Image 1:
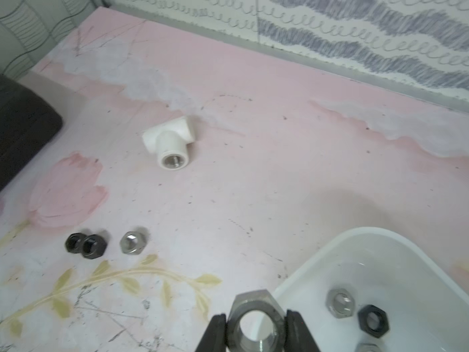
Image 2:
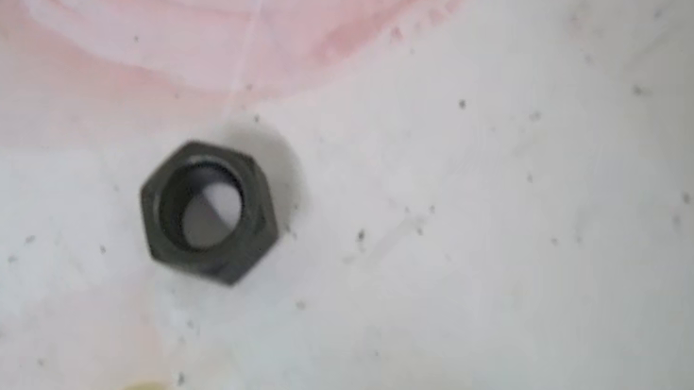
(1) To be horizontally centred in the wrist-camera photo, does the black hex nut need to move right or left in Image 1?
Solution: Left.
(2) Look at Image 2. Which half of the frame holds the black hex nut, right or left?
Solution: Left.
